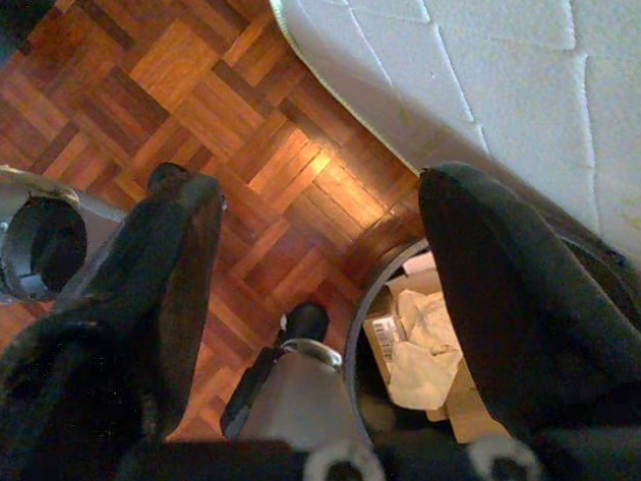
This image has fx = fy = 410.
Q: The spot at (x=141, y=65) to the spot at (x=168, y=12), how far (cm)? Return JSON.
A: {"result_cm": 9.4}
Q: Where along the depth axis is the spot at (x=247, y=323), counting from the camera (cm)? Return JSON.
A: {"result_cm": 67.7}
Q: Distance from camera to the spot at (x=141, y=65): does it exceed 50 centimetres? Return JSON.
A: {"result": true}
